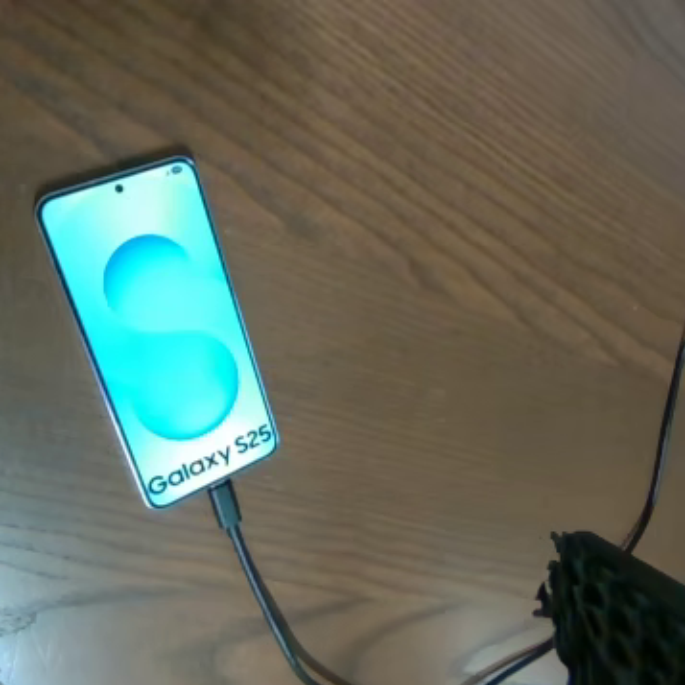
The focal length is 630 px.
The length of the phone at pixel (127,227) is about 14.3 cm.
